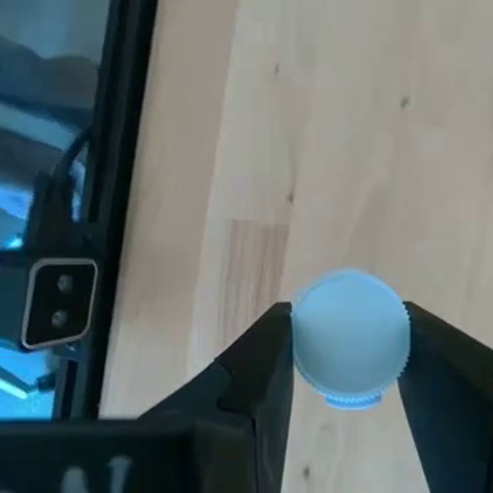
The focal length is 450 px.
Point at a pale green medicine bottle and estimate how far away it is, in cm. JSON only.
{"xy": [351, 341], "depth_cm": 9.5}
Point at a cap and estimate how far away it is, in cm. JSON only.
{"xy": [351, 397], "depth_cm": 9.2}
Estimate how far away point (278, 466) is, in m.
0.076
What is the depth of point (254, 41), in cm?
24.1
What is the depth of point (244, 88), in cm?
24.2
